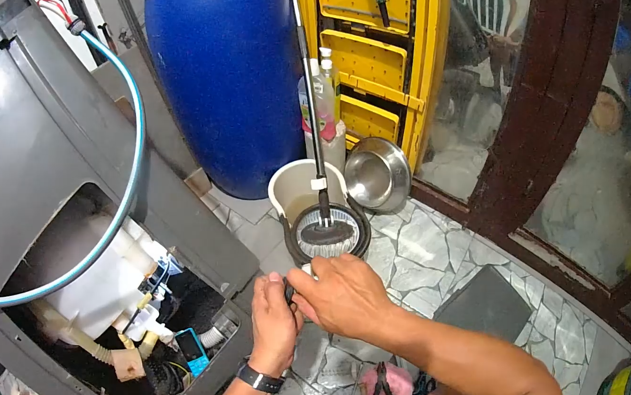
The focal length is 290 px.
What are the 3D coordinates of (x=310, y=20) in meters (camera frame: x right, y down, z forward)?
(-0.001, -0.605, 0.867)

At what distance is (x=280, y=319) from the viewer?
0.333 m

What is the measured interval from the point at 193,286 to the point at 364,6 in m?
1.028

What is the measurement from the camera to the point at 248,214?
1.194m

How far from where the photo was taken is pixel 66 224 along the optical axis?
38.5cm

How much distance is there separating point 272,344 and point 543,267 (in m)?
1.178

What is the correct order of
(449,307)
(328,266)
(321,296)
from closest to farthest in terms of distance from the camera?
(321,296) → (328,266) → (449,307)

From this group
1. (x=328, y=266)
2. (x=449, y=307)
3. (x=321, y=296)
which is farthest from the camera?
(x=449, y=307)

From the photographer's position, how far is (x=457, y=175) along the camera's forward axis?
118.9 cm

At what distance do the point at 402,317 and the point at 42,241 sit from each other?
60.9 centimetres

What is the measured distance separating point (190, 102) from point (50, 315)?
2.335 ft

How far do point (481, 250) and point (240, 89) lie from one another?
1.049 meters

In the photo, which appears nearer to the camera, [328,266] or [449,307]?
[328,266]

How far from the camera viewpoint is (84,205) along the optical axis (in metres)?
0.409

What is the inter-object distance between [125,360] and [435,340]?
1.834ft

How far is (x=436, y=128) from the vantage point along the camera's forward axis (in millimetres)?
1383

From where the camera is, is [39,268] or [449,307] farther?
[449,307]

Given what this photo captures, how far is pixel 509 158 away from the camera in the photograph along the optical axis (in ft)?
2.598

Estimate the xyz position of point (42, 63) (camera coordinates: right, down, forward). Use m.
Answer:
(-0.433, -0.235, 0.278)

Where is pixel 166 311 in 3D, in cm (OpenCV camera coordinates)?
(-37.3, 28.7, 62.9)

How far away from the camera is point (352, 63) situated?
924 millimetres

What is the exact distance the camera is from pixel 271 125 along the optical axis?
3.138 ft
